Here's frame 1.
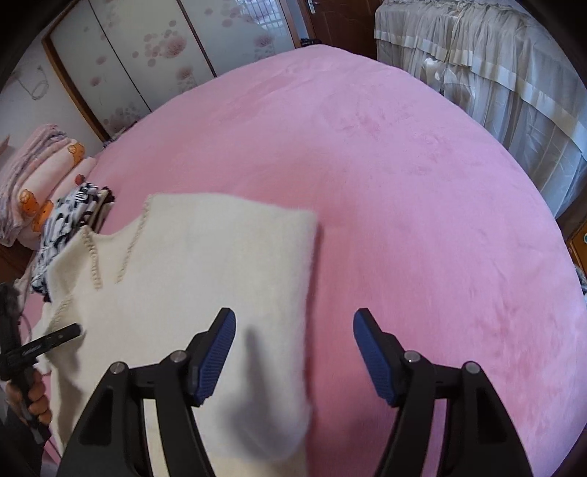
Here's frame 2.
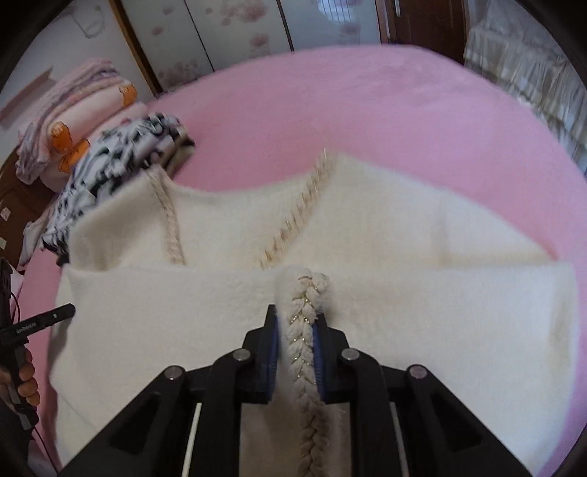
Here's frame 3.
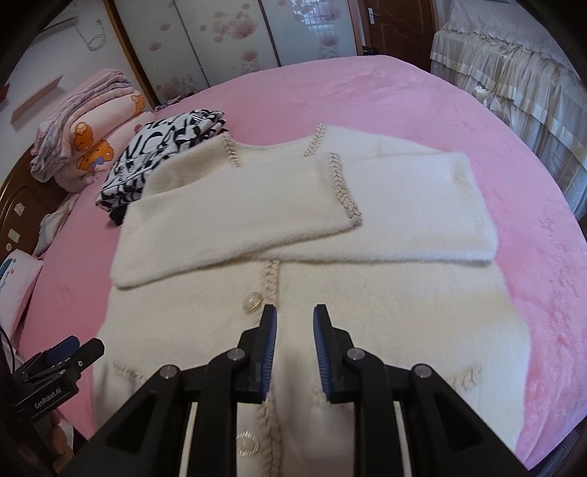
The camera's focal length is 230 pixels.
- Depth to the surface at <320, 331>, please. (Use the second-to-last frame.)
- About 9.4 cm
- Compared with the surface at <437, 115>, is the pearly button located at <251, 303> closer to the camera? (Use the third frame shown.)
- Yep
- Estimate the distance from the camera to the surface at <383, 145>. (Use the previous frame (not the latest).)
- About 21.1 cm
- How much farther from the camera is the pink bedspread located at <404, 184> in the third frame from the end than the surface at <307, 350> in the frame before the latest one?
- 9.6 cm
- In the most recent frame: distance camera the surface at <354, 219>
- About 24.2 cm
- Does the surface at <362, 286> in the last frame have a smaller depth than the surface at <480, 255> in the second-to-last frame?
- Nope
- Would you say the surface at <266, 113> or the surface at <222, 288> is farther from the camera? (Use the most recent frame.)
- The surface at <266, 113>
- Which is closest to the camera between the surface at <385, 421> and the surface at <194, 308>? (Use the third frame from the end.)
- The surface at <385, 421>
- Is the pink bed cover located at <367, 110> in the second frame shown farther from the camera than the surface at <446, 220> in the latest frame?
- Yep
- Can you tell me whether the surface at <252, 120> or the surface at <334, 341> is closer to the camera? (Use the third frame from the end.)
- The surface at <334, 341>
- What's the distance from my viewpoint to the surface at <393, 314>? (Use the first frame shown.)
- About 14.0 cm
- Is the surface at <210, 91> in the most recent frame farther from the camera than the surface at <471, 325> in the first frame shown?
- Yep
